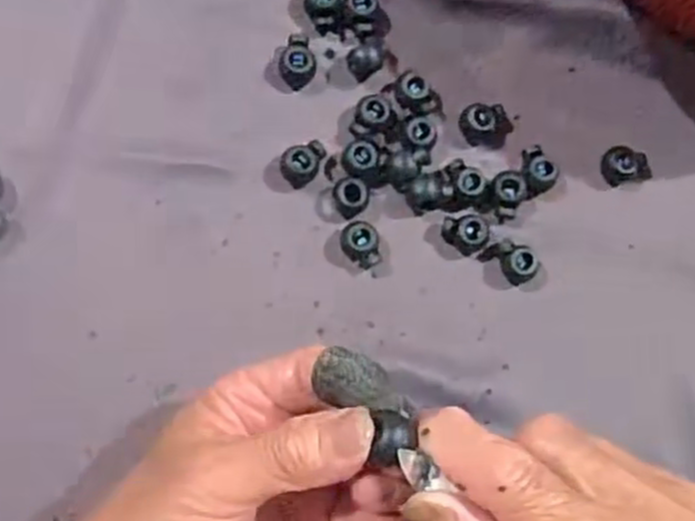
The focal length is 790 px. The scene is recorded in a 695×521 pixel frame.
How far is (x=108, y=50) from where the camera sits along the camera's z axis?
0.33 metres

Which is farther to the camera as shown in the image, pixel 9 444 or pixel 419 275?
pixel 419 275

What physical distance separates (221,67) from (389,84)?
70 millimetres

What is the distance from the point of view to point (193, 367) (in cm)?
31.0

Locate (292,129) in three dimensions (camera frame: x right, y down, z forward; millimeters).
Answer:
(-22, -54, 335)

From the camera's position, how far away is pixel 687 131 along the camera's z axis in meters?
0.36

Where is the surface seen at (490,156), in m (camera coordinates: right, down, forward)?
(0.062, -0.044, 0.342)

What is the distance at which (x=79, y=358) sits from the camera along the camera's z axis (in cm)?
30.8

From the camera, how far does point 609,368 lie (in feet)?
1.07

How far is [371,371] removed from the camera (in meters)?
0.24

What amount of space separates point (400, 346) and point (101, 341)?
11.8cm

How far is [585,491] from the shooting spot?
214 millimetres

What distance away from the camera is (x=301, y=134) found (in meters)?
0.34

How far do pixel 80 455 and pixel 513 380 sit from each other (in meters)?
0.17

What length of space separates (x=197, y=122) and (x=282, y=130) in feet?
0.11

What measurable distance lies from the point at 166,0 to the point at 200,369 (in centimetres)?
15.3

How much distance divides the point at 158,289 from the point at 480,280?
0.13 metres

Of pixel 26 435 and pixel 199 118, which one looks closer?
pixel 26 435

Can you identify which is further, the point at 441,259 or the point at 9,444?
the point at 441,259

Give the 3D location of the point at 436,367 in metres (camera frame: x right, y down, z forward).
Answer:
(0.036, 0.044, 0.319)

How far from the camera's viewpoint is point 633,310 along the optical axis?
334mm
